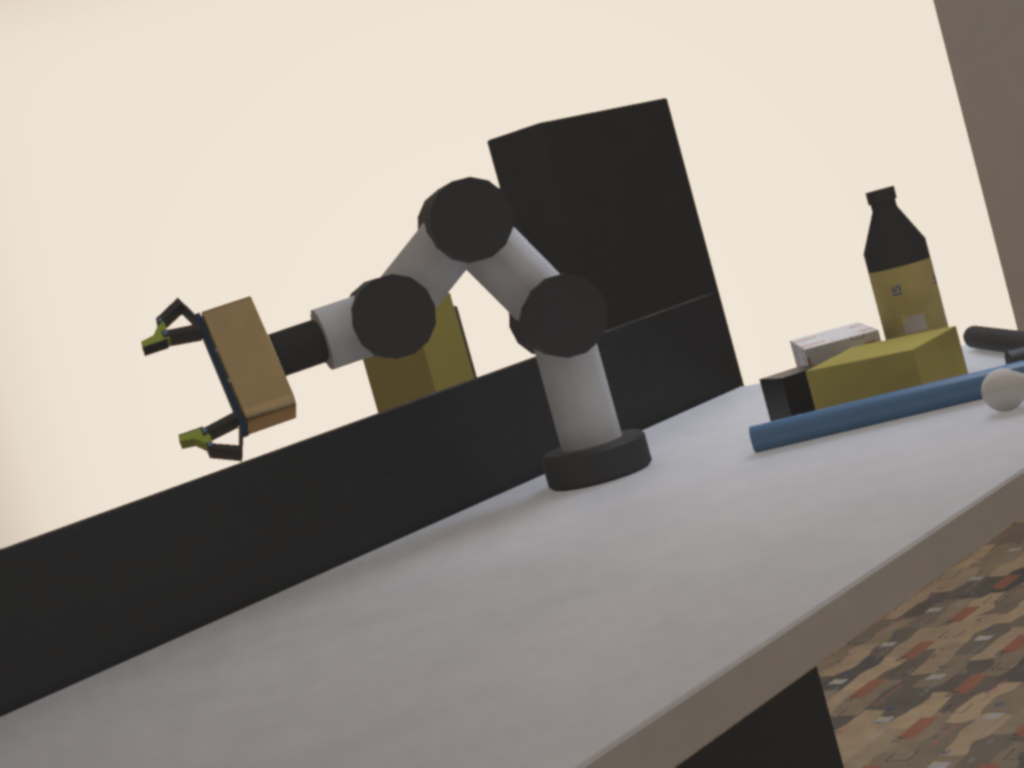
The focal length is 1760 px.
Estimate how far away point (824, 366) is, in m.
1.676
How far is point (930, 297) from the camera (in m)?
1.779
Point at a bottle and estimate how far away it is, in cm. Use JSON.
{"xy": [900, 270], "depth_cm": 177.3}
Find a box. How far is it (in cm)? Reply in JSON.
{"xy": [887, 367], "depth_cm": 163.5}
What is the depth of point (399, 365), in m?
2.851
